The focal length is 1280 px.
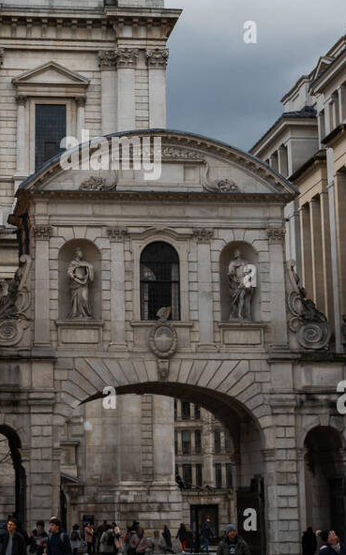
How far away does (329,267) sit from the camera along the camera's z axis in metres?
50.3

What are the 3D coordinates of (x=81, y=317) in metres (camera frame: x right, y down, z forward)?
(-2.94, 1.27, 40.84)

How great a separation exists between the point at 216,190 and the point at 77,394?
26.4ft

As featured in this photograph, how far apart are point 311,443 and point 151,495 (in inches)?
348

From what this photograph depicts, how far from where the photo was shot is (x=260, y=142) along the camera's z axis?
61.2 metres

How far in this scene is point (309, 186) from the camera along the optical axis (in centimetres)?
5242

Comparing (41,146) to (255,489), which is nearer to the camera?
(255,489)

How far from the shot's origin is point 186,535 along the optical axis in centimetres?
5055

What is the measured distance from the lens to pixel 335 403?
42.2 meters

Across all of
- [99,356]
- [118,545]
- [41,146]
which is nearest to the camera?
[99,356]

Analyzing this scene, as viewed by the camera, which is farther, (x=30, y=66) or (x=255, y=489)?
(x=30, y=66)

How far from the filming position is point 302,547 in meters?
40.6

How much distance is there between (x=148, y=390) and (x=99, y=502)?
1172cm

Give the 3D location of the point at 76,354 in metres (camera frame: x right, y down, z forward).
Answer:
(-3.06, 2.44, 40.60)

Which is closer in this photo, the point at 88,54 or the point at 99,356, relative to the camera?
the point at 99,356

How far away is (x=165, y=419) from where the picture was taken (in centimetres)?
5405

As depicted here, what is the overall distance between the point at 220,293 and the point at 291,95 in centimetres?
2281

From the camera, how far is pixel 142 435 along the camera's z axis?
2118 inches

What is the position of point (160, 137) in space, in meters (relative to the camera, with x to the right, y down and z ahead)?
(-0.40, -4.60, 41.76)

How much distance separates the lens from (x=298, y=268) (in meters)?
56.6

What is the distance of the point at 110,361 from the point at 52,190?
5.75m

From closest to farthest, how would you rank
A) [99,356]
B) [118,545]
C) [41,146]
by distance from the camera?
[99,356]
[118,545]
[41,146]

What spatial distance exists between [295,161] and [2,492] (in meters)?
18.8
